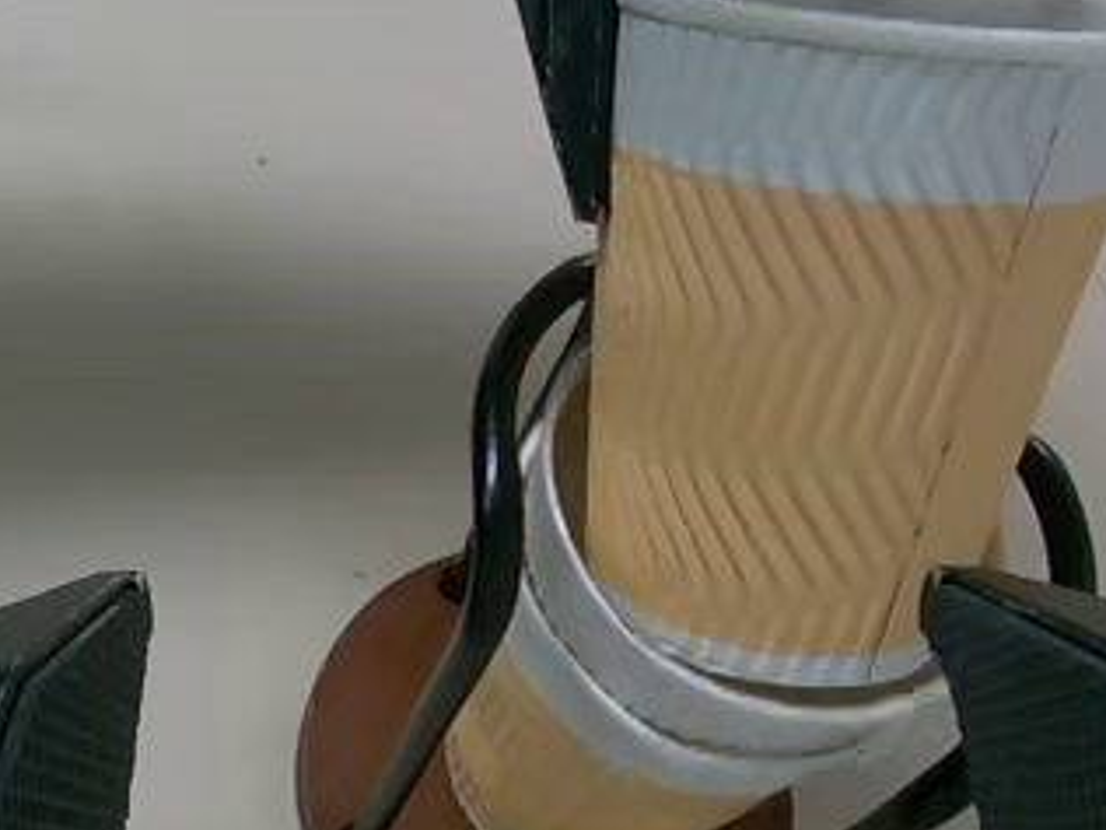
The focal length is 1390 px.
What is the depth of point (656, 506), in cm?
17.9
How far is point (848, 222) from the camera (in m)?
0.15
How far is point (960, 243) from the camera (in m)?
0.15
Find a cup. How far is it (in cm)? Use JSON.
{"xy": [873, 169], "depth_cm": 14.3}
